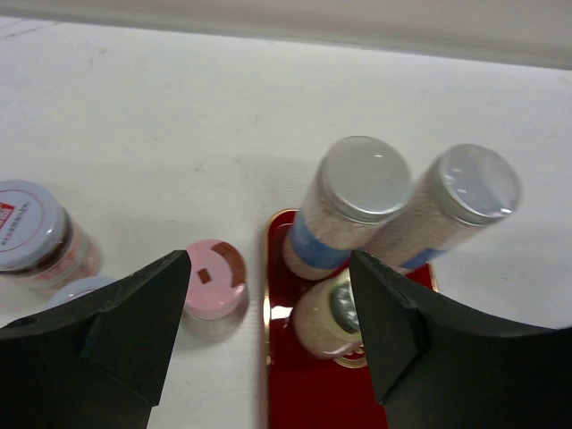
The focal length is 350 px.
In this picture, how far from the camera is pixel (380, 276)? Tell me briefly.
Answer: The range from the camera to pixel (380, 276) is 4.2 in.
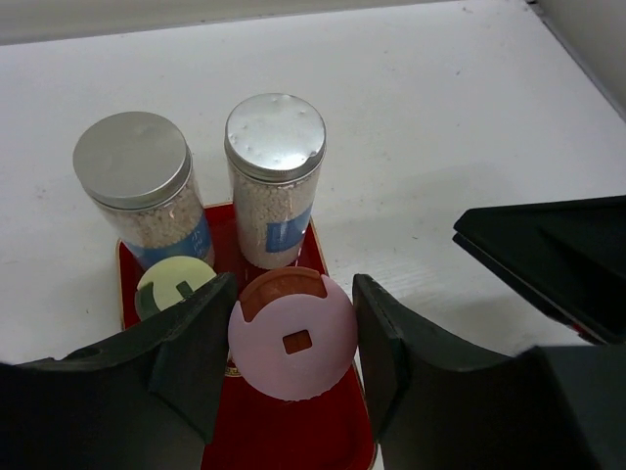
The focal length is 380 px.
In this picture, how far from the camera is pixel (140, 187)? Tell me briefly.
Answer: The range from the camera to pixel (140, 187) is 7.6 in.
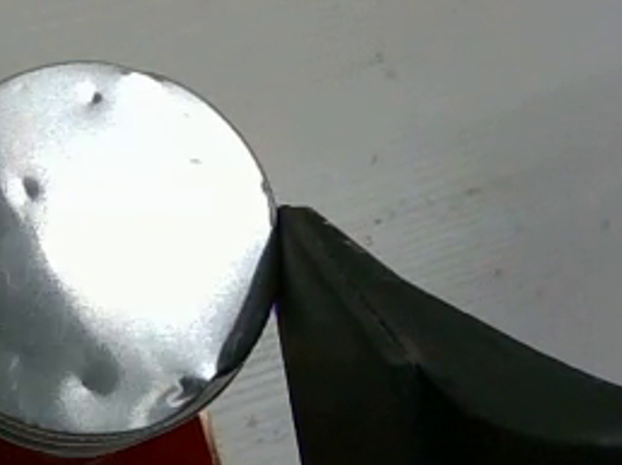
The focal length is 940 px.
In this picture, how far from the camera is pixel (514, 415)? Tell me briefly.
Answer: The range from the camera to pixel (514, 415) is 2.8 in.
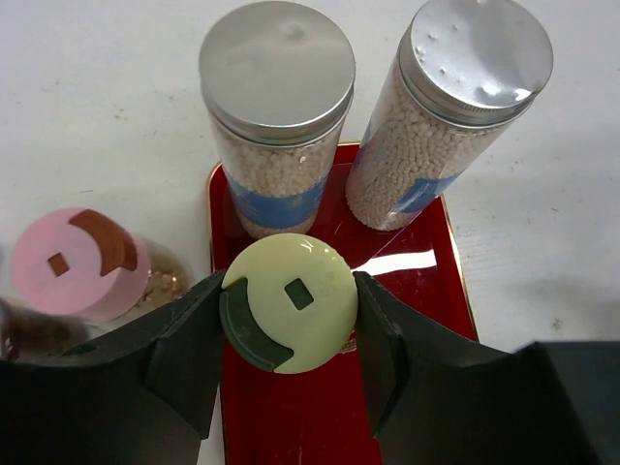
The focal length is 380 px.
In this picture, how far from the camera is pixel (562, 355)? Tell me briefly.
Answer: The range from the camera to pixel (562, 355) is 1.3 in.
